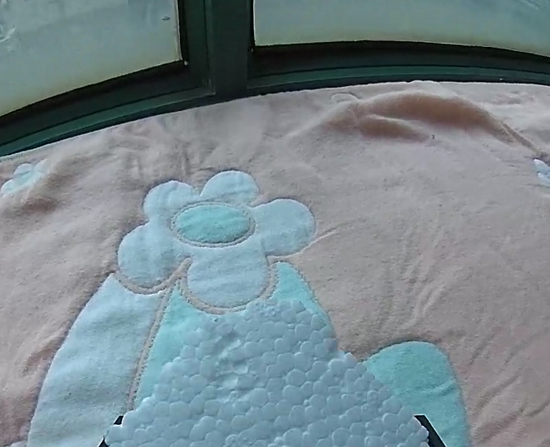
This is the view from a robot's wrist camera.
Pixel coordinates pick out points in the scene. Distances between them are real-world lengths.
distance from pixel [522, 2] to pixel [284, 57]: 30.9 cm
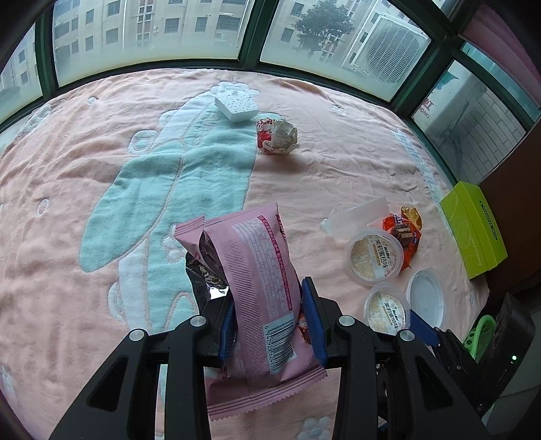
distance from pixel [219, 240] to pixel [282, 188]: 16.9 cm
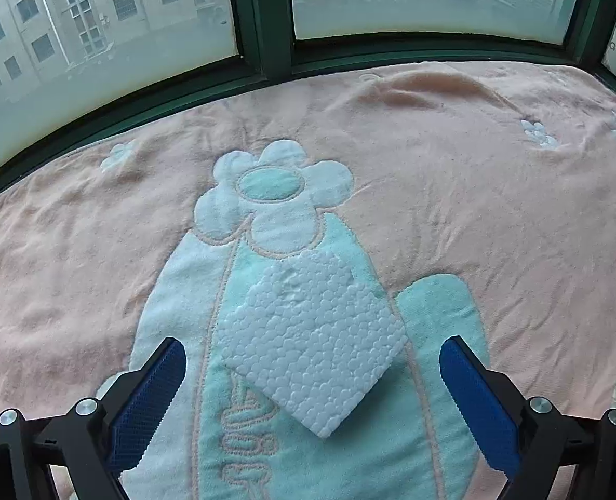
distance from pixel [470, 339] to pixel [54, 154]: 37.8 cm
